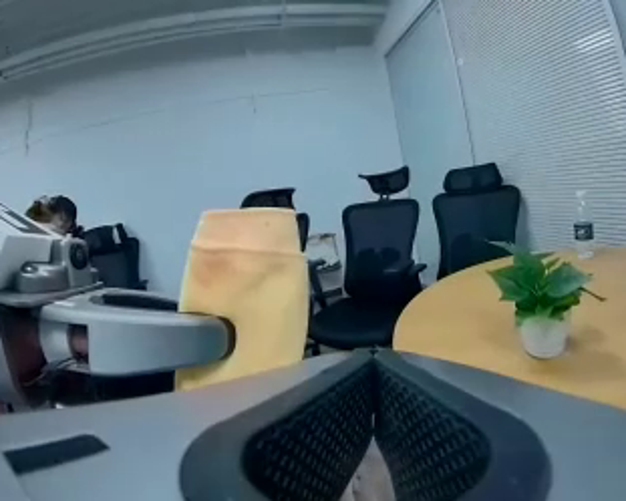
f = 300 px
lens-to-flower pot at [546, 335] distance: 1.5 feet
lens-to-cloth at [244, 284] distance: 0.6 feet
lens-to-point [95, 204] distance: 9.1 feet
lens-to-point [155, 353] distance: 0.5 feet
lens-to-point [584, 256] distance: 2.6 feet
